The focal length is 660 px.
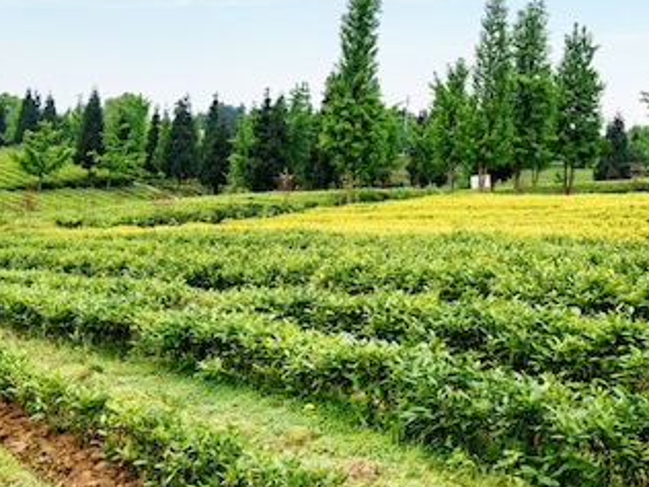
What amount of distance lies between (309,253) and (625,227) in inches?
392

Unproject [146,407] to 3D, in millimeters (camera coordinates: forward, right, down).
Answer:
(5924, -1618, 1492)

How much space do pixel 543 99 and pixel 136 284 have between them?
41072 mm

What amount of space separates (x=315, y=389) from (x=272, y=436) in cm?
121

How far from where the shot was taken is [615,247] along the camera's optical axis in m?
15.0

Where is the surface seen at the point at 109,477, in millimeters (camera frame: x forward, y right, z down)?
(5714, -1887, 2054)

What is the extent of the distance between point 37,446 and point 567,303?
755 centimetres

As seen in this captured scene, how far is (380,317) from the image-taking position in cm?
881

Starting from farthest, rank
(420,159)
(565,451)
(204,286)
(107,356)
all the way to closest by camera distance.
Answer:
(420,159)
(204,286)
(107,356)
(565,451)

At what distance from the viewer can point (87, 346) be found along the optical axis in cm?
1047

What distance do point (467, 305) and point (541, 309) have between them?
3.11 ft

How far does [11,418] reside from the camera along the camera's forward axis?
7.25 meters

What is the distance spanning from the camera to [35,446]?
6.49 metres

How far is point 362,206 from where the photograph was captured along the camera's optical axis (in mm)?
39429

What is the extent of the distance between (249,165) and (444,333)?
193 ft

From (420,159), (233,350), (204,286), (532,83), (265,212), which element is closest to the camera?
(233,350)

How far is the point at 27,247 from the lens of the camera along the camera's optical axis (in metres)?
23.9

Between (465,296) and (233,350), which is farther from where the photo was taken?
(465,296)

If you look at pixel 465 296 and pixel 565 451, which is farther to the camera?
pixel 465 296

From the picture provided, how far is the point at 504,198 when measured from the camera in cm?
3541

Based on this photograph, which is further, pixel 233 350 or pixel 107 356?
pixel 107 356

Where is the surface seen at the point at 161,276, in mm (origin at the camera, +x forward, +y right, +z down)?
(16115, -4045, 812)

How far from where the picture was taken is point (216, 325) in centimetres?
860
